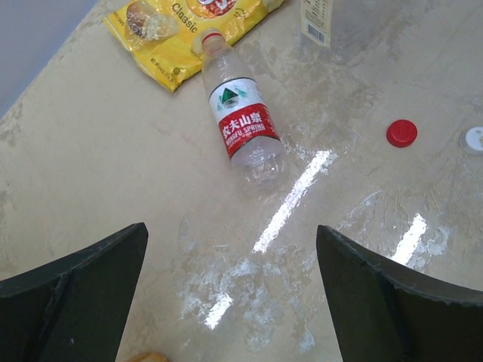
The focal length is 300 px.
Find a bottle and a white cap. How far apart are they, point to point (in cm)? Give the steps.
Bottle: at (253, 146), depth ≈ 31.4 cm
White cap: at (472, 139), depth ≈ 32.3 cm
Gap in the image plane ≈ 24.3 cm
Depth gap = 32.3 − 31.4 = 0.9 cm
Distance = √(gap in the image plane² + depth gap²) = √(24.3² + 0.9²) = 24.3 cm
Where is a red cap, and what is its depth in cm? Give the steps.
Location: (401, 133)
Edge pixels: (395, 146), (408, 120)
Apparent size = √((408 − 395)² + (146 − 120)²) = 29 px
Physical size ≈ 3.3 cm
Distance from the camera = focal length × physical size ÷ apparent size = 300 × 3.3 ÷ 29 = 34.1 cm
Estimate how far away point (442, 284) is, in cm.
7.8
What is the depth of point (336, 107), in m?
0.37
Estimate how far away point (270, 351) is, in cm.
31.6
